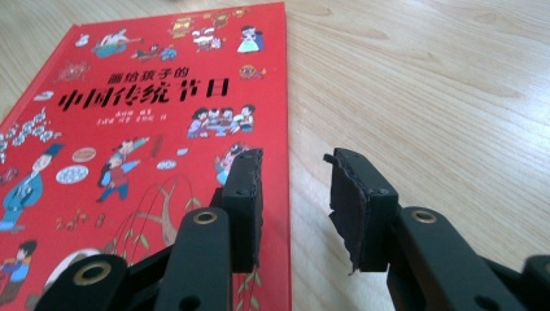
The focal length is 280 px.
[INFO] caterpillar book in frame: No.
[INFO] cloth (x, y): No cloth in this image.
[INFO] farther item, the spot at pixel <123, 180> vs the spot at pixel <340, 118>: The spot at pixel <340, 118>.
[INFO] flat red picture book (x, y): <148, 130>
[INFO] the spot at pixel <142, 153> depth: 5.7 inches.
